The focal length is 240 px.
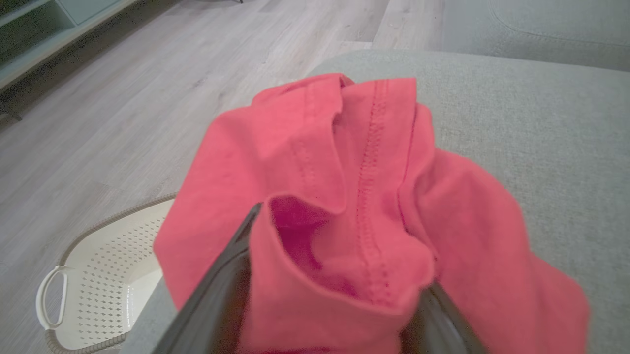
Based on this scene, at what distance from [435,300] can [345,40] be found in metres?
1.201

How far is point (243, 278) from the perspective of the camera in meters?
0.074

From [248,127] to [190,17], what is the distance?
1844 millimetres

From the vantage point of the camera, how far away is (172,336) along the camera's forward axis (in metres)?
0.055

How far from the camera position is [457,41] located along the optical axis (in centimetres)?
48.3

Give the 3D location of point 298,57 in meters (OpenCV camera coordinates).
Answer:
(-0.071, -0.550, 1.009)

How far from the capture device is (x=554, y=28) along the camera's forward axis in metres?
0.330

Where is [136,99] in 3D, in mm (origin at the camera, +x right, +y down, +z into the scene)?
(-757, -373, 992)

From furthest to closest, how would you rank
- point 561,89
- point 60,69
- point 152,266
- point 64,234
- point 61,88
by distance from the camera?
point 60,69 > point 61,88 > point 64,234 > point 152,266 > point 561,89

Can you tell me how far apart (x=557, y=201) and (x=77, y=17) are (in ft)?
6.347

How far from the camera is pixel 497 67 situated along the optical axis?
243 mm

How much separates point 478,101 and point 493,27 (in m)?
0.294

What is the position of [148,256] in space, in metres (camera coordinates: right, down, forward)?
(-0.393, 0.164, 0.555)

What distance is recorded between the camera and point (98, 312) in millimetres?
445

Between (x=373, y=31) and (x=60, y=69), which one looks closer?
(x=373, y=31)

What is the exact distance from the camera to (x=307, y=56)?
3.298ft

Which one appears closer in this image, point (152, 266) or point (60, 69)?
point (152, 266)

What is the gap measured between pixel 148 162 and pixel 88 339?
527mm

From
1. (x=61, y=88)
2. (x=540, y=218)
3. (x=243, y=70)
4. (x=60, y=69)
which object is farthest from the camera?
(x=60, y=69)

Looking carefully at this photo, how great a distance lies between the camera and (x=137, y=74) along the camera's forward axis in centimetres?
112.2

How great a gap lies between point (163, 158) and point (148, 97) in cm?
41.7

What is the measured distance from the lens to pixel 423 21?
106.8cm

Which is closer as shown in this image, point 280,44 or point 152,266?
point 152,266
